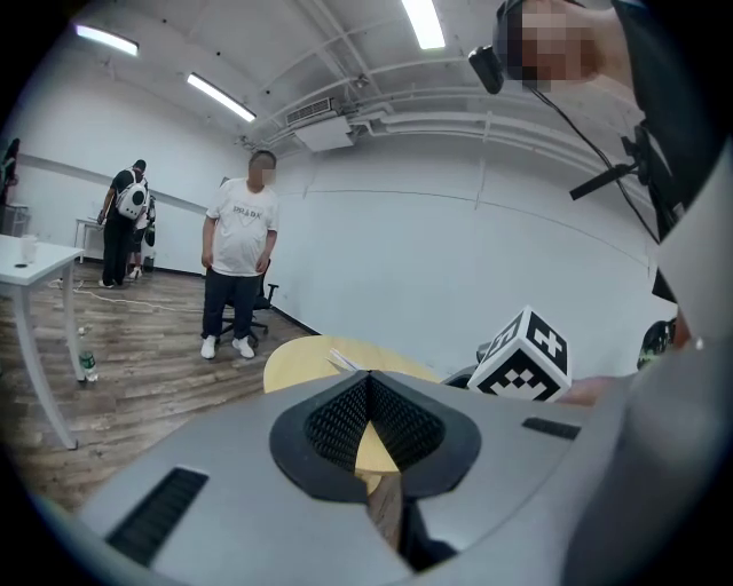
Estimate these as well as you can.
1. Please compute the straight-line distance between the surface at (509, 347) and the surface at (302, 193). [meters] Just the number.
3.34
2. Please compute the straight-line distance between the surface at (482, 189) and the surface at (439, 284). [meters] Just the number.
1.20
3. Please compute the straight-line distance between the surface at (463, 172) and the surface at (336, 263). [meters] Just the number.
1.95
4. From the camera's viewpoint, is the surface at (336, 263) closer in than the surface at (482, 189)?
No.
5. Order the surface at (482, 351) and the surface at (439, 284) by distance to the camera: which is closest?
surface at (482, 351)
